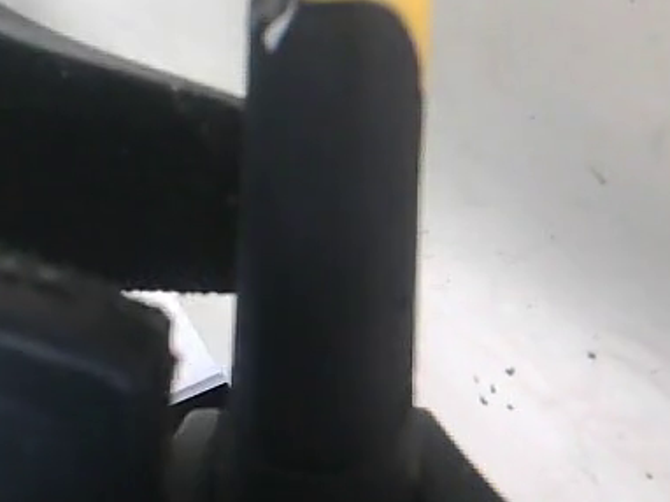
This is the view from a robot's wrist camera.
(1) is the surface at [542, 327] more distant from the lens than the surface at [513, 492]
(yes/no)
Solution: no
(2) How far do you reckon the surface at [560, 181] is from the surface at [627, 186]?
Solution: around 1.7 cm
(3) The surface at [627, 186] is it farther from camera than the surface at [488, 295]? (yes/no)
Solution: no
